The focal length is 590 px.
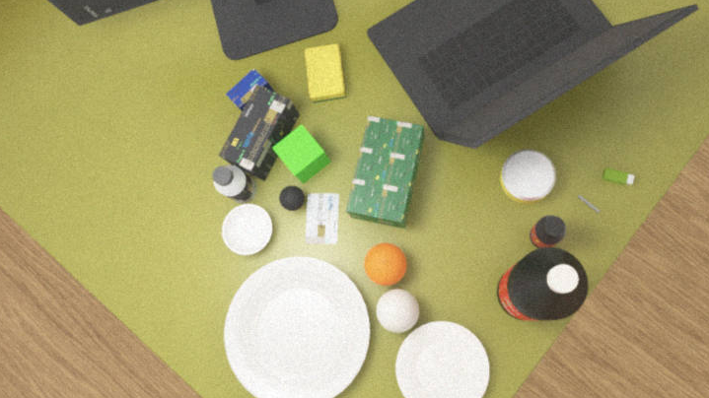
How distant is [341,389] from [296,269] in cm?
20.4

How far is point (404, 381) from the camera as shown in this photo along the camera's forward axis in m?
0.909

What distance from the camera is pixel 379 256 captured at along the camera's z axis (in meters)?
0.907

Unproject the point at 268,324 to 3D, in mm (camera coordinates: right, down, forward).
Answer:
(-140, 206, 969)

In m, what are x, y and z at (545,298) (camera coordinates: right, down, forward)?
(0.218, 0.113, 0.658)

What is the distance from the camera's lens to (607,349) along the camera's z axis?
1640mm

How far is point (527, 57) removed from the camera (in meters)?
0.988

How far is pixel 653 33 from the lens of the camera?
0.766 meters

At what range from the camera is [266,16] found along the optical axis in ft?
3.545

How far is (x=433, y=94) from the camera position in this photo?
1001mm

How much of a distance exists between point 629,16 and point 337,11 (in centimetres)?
51.2

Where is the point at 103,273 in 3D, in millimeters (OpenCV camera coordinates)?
(-434, 129, 1034)

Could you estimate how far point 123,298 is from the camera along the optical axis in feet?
3.344

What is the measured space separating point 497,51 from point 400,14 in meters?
0.185

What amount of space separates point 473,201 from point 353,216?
0.201m

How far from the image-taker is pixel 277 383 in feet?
3.086
